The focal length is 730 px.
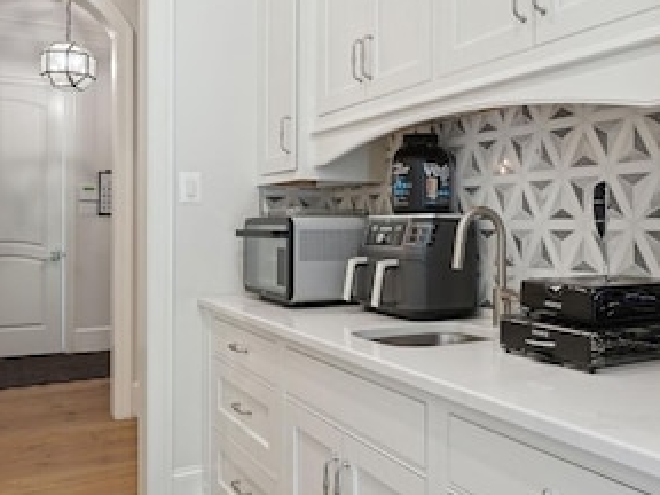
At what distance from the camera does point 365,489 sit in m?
1.58

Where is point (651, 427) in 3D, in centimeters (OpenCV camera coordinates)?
(44, 24, 96)

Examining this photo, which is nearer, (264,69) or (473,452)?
(473,452)

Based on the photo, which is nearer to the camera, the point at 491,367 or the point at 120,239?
the point at 491,367

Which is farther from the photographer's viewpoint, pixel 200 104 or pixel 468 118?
pixel 200 104

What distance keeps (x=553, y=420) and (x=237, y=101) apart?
7.02ft

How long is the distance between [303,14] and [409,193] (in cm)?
76

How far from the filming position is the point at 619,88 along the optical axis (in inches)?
50.5

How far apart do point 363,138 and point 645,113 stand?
0.91 metres

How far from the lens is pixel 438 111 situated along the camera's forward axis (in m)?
1.85

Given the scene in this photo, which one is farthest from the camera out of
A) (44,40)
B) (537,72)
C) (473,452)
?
(44,40)

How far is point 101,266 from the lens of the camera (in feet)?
22.4

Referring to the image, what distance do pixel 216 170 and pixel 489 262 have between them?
1.19 metres

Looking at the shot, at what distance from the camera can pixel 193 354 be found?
9.22 feet

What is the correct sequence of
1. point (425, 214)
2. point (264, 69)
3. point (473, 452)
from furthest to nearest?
point (264, 69)
point (425, 214)
point (473, 452)

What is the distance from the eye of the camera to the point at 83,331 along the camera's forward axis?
671 centimetres

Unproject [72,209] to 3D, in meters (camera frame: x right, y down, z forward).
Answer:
(-2.24, -0.34, 6.65)

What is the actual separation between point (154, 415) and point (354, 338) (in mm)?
1254

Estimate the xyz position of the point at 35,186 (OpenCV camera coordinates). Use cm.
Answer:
(-251, -54, 654)

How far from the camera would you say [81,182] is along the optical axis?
263 inches

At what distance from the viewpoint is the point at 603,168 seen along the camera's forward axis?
1.72 meters

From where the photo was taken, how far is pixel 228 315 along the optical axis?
248 centimetres

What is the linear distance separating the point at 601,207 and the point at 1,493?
2.71m
